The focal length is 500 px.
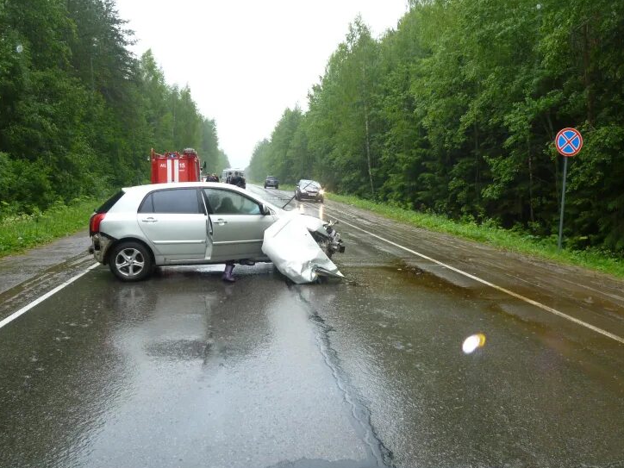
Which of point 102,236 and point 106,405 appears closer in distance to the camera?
point 106,405

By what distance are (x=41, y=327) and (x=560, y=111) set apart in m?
17.3

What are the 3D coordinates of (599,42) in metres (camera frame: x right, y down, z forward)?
(8.36, -5.57, 14.64)

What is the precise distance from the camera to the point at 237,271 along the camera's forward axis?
963cm

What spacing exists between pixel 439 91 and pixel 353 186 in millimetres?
24778

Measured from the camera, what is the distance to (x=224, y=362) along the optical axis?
476 centimetres

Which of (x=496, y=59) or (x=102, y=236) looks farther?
(x=496, y=59)

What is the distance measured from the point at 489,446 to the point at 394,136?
3372cm

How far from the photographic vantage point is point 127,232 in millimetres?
8415

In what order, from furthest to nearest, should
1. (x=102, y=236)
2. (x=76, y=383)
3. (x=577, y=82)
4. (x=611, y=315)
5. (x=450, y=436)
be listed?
(x=577, y=82), (x=102, y=236), (x=611, y=315), (x=76, y=383), (x=450, y=436)

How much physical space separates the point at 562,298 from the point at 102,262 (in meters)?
7.66

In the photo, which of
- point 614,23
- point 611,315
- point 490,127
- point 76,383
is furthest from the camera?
point 490,127

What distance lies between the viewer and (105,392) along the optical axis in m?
4.06

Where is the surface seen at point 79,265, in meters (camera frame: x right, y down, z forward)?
(-4.78, 0.64, 10.15)

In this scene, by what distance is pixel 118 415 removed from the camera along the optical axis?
3.65 m

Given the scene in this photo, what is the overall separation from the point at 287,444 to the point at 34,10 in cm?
2778

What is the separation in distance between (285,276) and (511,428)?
214 inches

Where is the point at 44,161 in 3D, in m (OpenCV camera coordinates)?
(-12.99, -3.52, 23.86)

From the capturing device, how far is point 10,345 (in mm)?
5228

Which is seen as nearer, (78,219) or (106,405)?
(106,405)

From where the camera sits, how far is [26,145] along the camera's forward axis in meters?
23.9

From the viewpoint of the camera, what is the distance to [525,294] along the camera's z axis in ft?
27.1

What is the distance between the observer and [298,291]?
7.93 metres
